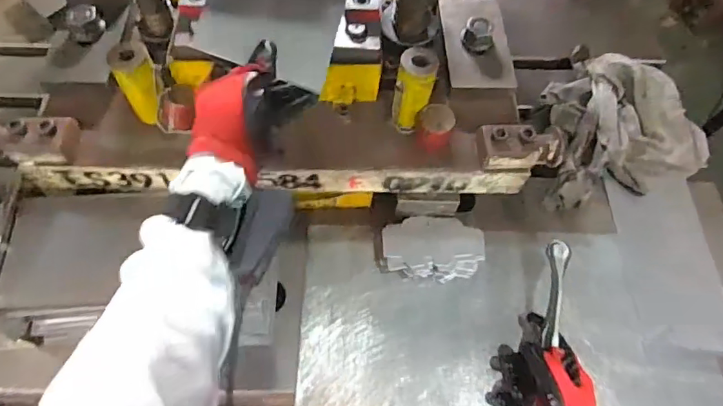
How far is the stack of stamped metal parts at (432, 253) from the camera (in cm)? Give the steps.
Opposite edges: (381, 246), (485, 249)
Physical size ≈ 13.1 cm
Size in pixels = √((485 - 381)² + (249 - 246)²) = 104 px
Focal length ≈ 500 px
Depth = focal length × physical size / size in pixels = 500 × 13.1 / 104 = 63.0 cm
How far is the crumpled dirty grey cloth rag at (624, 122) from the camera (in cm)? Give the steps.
Opposite edges: (552, 130), (703, 130)
Physical size ≈ 21.7 cm
Size in pixels = 703 - 552 = 151 px
Depth = focal length × physical size / size in pixels = 500 × 21.7 / 151 = 71.9 cm
